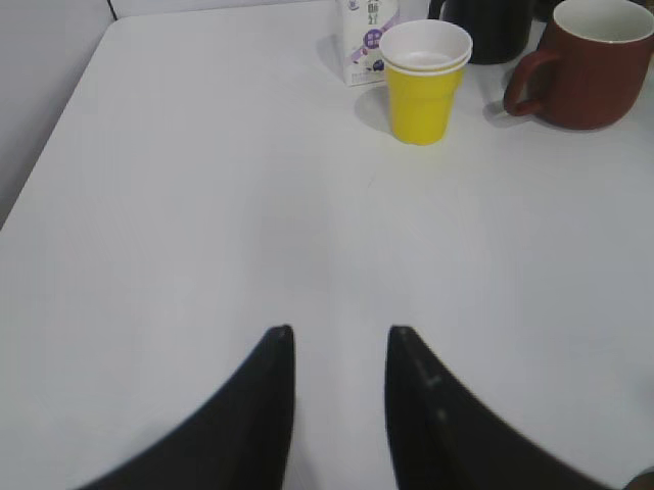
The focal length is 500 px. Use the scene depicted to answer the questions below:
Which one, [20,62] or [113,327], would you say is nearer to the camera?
[113,327]

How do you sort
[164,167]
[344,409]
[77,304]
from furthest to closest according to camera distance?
[164,167] > [77,304] > [344,409]

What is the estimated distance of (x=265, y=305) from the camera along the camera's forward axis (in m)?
0.337

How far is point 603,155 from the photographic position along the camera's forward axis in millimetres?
413

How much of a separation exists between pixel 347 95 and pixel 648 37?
0.250 meters

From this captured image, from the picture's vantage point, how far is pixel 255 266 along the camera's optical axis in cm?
36.0

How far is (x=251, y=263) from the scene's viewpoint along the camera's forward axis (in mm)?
362

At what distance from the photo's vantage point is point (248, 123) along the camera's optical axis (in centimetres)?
47.7

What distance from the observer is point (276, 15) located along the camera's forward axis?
623mm

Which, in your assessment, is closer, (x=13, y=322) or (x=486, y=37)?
(x=13, y=322)

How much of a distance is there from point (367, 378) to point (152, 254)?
0.606 ft

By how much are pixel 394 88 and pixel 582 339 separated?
22.9 centimetres

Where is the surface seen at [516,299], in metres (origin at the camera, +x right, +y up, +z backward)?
(0.122, -0.046, -0.326)

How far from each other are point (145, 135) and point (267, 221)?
173 millimetres

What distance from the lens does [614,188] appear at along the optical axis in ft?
1.270

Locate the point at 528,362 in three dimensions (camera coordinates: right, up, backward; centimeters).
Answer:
(11.8, -7.9, -29.7)

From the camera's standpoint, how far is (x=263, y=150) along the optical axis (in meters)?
0.449

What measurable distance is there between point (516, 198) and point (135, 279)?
0.949 feet

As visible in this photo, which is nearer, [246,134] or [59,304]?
[59,304]

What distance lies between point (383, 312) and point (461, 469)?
0.263 meters

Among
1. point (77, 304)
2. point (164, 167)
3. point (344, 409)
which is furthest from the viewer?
point (164, 167)

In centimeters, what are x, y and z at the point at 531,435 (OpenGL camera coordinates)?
(10.9, -11.0, -27.0)

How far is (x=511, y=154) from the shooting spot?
0.422m
